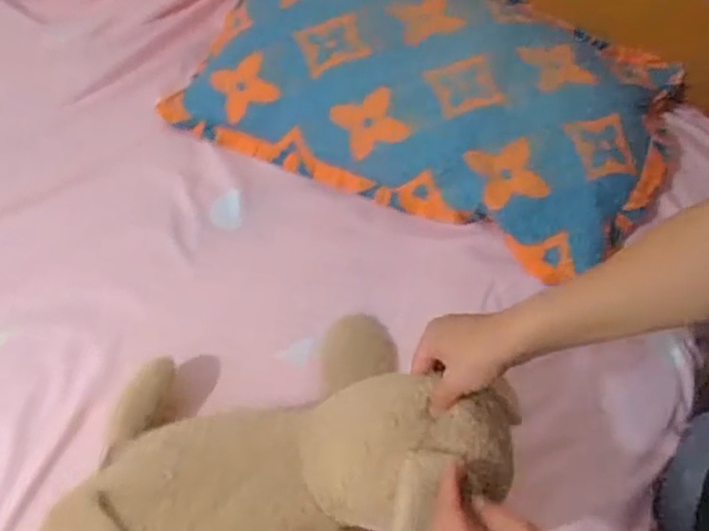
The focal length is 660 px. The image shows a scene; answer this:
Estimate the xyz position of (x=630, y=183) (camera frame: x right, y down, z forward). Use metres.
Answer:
(0.376, -0.111, 0.848)

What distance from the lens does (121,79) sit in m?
1.06

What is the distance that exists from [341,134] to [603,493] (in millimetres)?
551

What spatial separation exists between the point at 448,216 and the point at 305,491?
42.9cm

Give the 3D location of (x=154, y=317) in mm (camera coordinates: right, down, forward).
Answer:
(-246, 58, 880)

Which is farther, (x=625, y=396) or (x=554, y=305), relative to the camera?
(x=625, y=396)

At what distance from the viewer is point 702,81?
98.3cm

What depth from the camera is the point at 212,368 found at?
85.7 cm

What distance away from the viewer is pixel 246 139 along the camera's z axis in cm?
98.2

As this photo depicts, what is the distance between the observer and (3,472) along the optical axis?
83.4 cm

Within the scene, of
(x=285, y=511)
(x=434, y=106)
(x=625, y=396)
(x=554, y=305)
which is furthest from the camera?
(x=434, y=106)

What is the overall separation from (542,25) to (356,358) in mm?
577

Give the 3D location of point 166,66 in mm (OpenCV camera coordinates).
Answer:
(-300, -326, 1071)

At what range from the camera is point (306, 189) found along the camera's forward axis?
0.96m

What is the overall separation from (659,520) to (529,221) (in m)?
0.38

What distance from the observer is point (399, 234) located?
91.5 centimetres

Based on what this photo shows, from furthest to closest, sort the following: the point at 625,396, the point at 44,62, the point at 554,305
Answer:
the point at 44,62
the point at 625,396
the point at 554,305

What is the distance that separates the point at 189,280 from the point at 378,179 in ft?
0.94

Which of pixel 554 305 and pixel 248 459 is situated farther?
pixel 248 459

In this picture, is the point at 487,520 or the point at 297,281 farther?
the point at 297,281

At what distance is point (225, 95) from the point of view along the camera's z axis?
967mm

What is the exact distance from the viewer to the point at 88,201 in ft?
3.15

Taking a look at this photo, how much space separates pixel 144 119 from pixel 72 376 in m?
0.37
